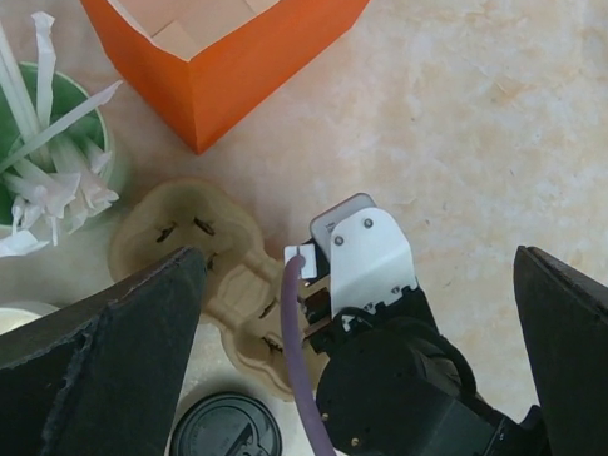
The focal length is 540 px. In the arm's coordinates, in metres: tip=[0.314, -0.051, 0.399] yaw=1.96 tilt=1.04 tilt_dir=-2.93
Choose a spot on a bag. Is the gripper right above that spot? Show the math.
Bag: at (217, 10)
Where the gripper would land: (248, 261)
Error right in the picture ≈ -0.032 m
Error up in the picture ≈ 0.242 m
Picture right, in the arm's axes = (cos(yaw), sin(yaw)) = (cos(1.96), sin(1.96)) = (-0.379, 0.925)
Picture up, in the arm's axes = (-sin(yaw), cos(yaw)) = (-0.925, -0.379)
Move = error right * picture right + error up * picture up = -0.032 * (-0.379, 0.925) + 0.242 * (-0.925, -0.379) = (-0.212, -0.121) m
Target = tip + move = (0.314, -0.051) + (-0.212, -0.121) = (0.102, -0.172) m
Length of the move = sqrt((-0.212)^2 + (-0.121)^2) = 0.244 m
Lined up (within 0.02 m)? 0.244 >= 0.02, so no
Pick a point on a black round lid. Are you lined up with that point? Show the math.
Black round lid: at (225, 452)
Where the gripper would land: (248, 261)
Error right in the picture ≈ -0.010 m
Error up in the picture ≈ -0.167 m
Picture right, in the arm's axes = (cos(yaw), sin(yaw)) = (cos(1.96), sin(1.96)) = (-0.379, 0.925)
Picture up, in the arm's axes = (-sin(yaw), cos(yaw)) = (-0.925, -0.379)
Move = error right * picture right + error up * picture up = -0.010 * (-0.379, 0.925) + (-0.167) * (-0.925, -0.379) = (0.158, 0.054) m
Target = tip + move = (0.314, -0.051) + (0.158, 0.054) = (0.472, 0.003) m
Length of the move = sqrt(0.158^2 + 0.054^2) = 0.167 m
Lined up (within 0.02 m)? 0.167 >= 0.02, so no
